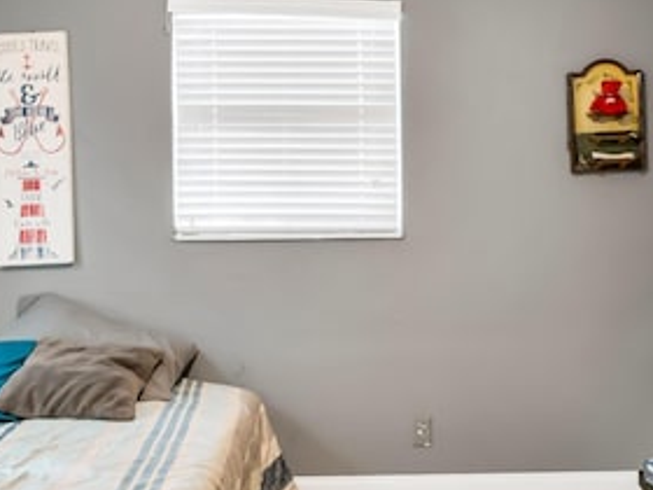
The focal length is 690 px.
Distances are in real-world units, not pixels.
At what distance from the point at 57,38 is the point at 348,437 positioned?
83.2 inches

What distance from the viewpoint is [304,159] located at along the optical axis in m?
2.95

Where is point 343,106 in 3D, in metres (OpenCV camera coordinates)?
(0.08, -0.60, 2.93)

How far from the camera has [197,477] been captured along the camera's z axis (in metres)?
1.93

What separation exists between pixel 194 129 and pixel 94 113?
43 cm

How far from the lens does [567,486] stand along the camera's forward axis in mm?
2972

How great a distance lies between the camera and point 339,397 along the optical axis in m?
3.00

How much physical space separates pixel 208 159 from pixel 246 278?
21.1 inches

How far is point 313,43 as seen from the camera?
292 cm

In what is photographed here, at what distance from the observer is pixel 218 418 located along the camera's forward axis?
8.03 feet

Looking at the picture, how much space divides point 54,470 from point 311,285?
1.30m

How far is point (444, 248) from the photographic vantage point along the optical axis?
2.95m

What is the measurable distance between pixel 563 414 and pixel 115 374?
72.8 inches

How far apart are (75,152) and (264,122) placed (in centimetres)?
82

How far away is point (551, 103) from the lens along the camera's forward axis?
9.53ft

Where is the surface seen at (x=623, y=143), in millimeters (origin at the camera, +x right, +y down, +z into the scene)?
(1276, -437, 2871)

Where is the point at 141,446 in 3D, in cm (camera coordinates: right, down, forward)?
(-56, 61, 217)

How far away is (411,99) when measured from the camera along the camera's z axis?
292 cm
